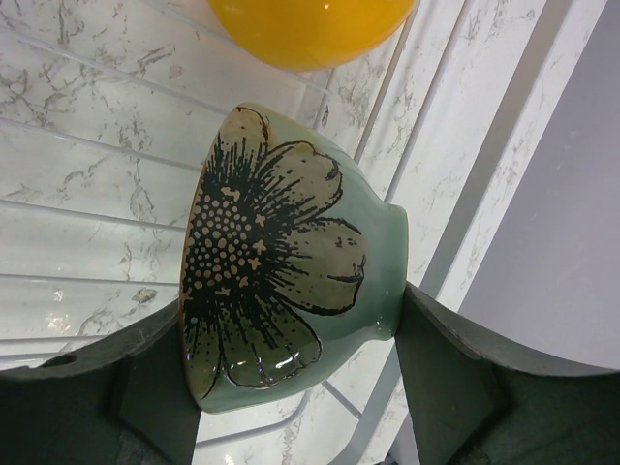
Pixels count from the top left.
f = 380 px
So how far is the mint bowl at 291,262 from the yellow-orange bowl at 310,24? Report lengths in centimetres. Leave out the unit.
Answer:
9.5
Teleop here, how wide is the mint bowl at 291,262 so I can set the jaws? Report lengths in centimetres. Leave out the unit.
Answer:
7.1
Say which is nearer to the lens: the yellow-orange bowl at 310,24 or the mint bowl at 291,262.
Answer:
mint bowl
